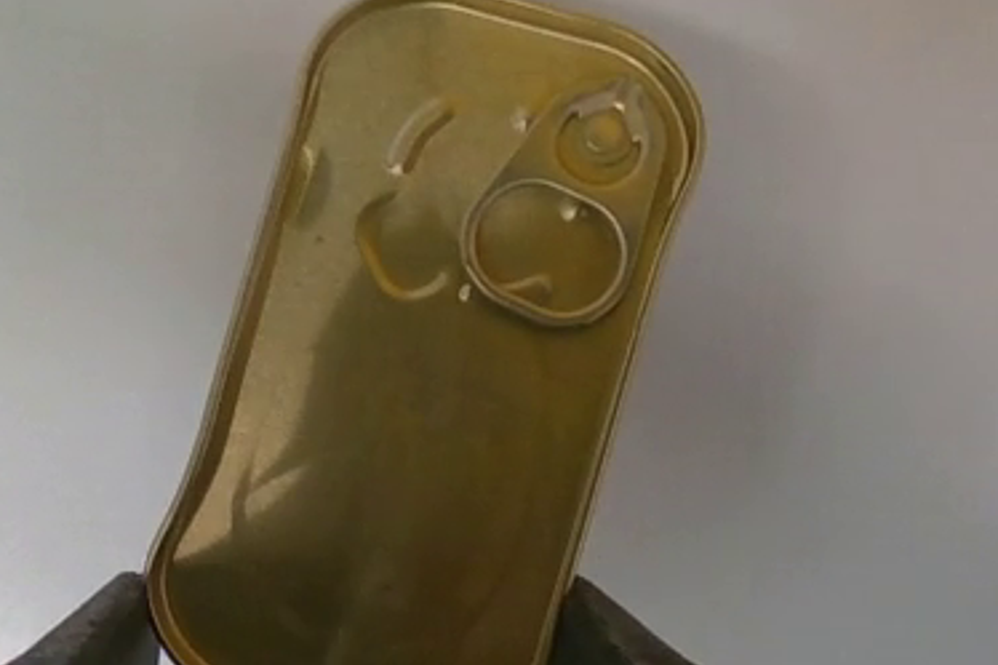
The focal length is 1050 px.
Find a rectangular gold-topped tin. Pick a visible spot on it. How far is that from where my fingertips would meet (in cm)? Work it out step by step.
Where the fingertips would meet: at (355, 595), depth ≈ 14.9 cm
Rectangular gold-topped tin: at (369, 546), depth ≈ 13.5 cm
Ahead = object depth − fingertip depth = 13.5 − 14.9 = -1.4 cm
Right of the fingertips ≈ 0.2 cm
Down from the fingertips ≈ -0.8 cm
Total distance = √(ahead² + right² + down²) = √((-1.4)² + 0.2² + (-0.8)²) = 1.6 cm
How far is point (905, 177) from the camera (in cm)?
18.2
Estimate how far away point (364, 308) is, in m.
0.138
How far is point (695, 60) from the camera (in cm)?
18.6
